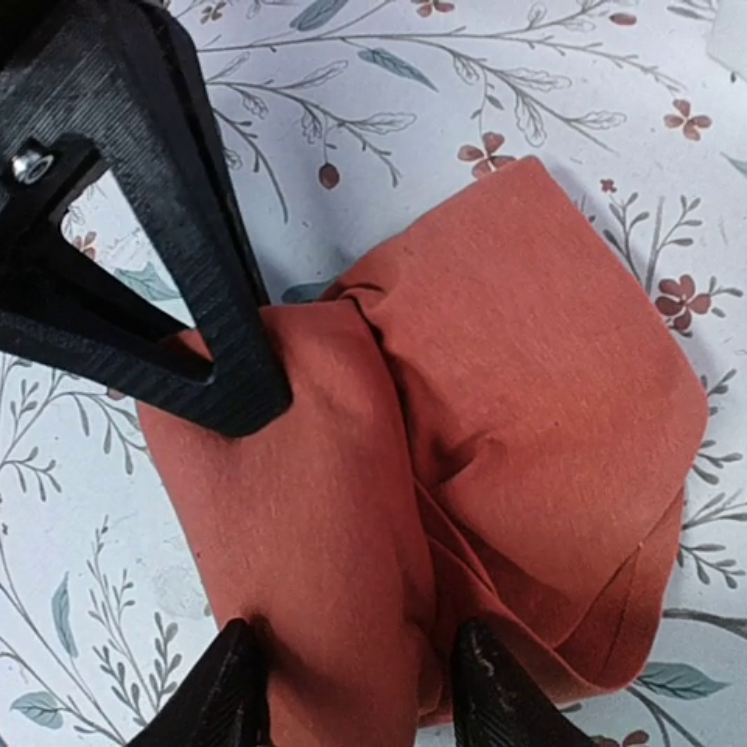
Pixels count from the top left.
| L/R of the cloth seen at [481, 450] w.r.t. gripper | Right. |
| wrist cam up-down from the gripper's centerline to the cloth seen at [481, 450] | Up by 2.9 centimeters. |
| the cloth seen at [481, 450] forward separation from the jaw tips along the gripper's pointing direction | 2.3 centimeters. |
